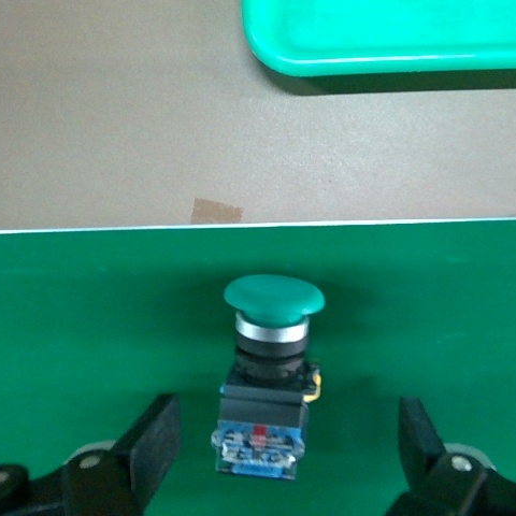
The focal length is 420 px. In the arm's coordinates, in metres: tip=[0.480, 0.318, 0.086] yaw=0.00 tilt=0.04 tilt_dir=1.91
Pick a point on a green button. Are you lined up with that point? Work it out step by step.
Green button: pixel (269, 388)
Spot straight below the gripper: (292, 411)
Offset right in the image ≈ -0.008 m
Offset up in the image ≈ 0.014 m
Image right, in the arm's axes = (cos(yaw), sin(yaw)) = (cos(0.00), sin(0.00)) = (1.000, 0.000)
Image up, in the arm's axes = (-sin(yaw), cos(yaw)) = (0.000, 1.000)
Move = offset right * image right + offset up * image up = -0.008 * (1.000, 0.000) + 0.014 * (0.000, 1.000) = (-0.008, 0.014) m
Target = tip + move = (0.480, 0.318) + (-0.008, 0.014) = (0.472, 0.332) m
Distance to move = sqrt((-0.008)^2 + 0.014^2) = 0.016 m
Lined up (within 0.02 m)? 0.016 < 0.02, so yes
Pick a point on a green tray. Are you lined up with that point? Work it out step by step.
Green tray: pixel (446, 32)
Spot straight below the gripper: (292, 411)
Offset right in the image ≈ 0.084 m
Offset up in the image ≈ 0.183 m
Image right, in the arm's axes = (cos(yaw), sin(yaw)) = (cos(0.00), sin(0.00)) = (1.000, 0.000)
Image up, in the arm's axes = (-sin(yaw), cos(yaw)) = (0.000, 1.000)
Move = offset right * image right + offset up * image up = 0.084 * (1.000, 0.000) + 0.183 * (0.000, 1.000) = (0.084, 0.183) m
Target = tip + move = (0.480, 0.318) + (0.084, 0.183) = (0.564, 0.501) m
Distance to move = sqrt(0.084^2 + 0.183^2) = 0.201 m
Lined up (within 0.02 m)? 0.201 >= 0.02, so no
